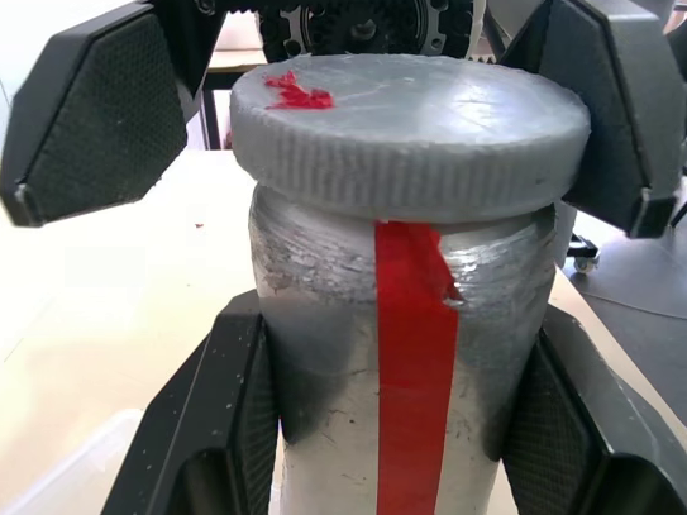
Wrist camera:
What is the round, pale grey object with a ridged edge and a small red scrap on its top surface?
It is the screw-on lid of a container.
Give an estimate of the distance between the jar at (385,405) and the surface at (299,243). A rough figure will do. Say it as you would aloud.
Twenty-five millimetres.
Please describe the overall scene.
A silver-grey container with a ridged lid and a vertical red strip down its front stands between the black fingers of a gripper. Beneath and behind it is a pale, light-coloured tabletop, with a grey floor visible to the right.
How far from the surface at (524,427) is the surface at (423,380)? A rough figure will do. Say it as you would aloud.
Twenty-two millimetres.
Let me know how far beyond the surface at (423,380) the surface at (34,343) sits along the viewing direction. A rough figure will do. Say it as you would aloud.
Two hundred sixty-nine millimetres.
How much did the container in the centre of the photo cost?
The price of the container cannot be determined from the photo.
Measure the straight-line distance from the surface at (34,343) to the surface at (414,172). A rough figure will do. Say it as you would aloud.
Three hundred fifty-nine millimetres.
